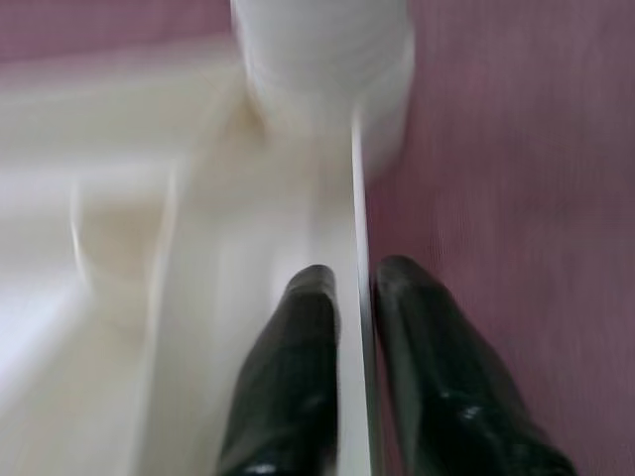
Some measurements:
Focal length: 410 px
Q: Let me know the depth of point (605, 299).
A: It's roughly 12.1 cm from the lens.
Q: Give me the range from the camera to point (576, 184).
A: Estimated at 13.6 cm.
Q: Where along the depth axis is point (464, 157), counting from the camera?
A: I'd estimate 15.0 cm.
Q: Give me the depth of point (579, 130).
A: Estimated at 14.4 cm.
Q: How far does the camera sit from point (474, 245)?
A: 13.7 cm or so.
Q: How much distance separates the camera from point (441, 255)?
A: Estimated at 13.8 cm.
